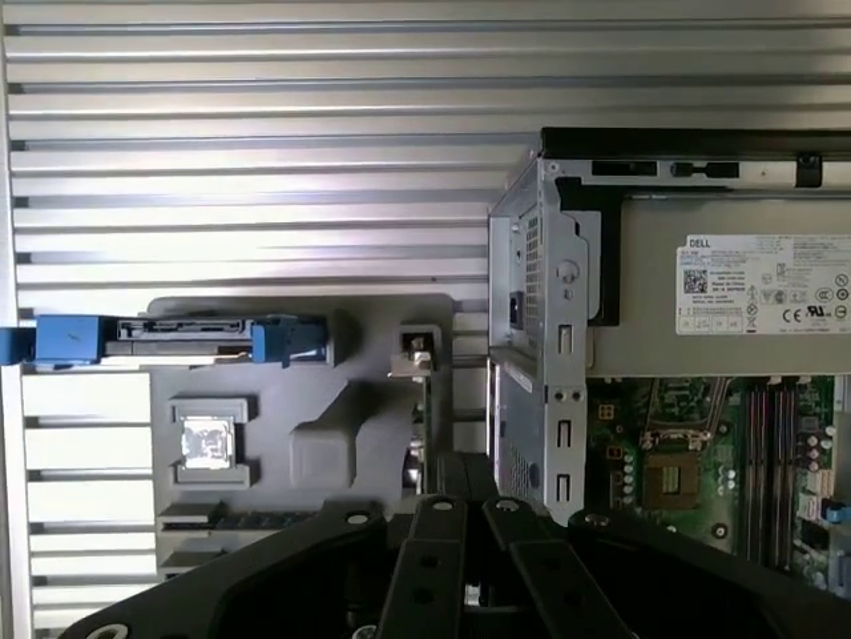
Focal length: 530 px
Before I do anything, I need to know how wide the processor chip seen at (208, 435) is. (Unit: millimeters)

Around 35 millimeters across.

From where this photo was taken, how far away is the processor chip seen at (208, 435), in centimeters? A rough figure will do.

The camera is 36 centimeters from the processor chip seen at (208, 435).

